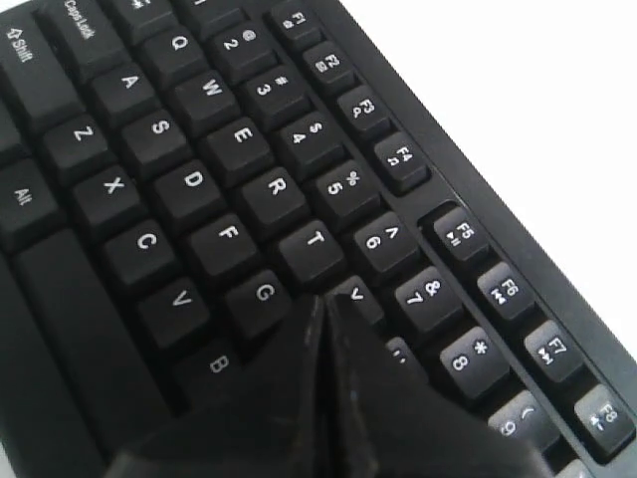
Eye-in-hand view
What depth does the camera see point (555, 221) at? Give it in cm. -> 16.8
What depth does the camera see point (42, 264) at? Give it in cm. -> 12.8
What depth does the camera see point (183, 115) at? Give it in cm. -> 14.4
What depth does the camera see point (310, 71) at? Give it in cm. -> 15.2
What depth does the camera see point (328, 241) at? Give it in cm. -> 13.4
